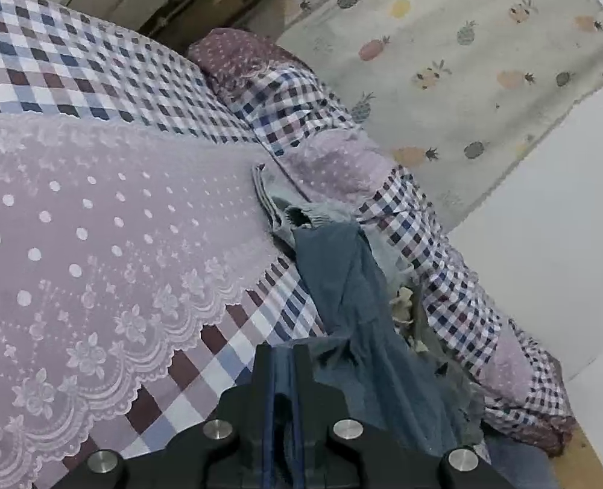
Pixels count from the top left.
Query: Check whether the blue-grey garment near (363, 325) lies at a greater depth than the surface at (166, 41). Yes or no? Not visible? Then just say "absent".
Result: no
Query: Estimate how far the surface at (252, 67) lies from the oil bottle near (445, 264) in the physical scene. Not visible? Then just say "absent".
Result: absent
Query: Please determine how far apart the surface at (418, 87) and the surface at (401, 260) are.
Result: 88.8 cm
